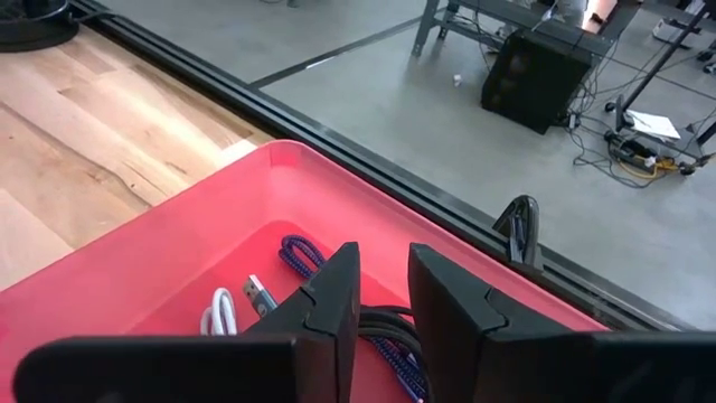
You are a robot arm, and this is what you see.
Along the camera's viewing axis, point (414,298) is 0.3 feet out.
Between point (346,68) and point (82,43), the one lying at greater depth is point (346,68).
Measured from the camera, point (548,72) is 6.9 feet away.
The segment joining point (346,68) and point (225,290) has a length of 7.8 feet.
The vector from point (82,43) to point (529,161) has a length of 6.8 feet.
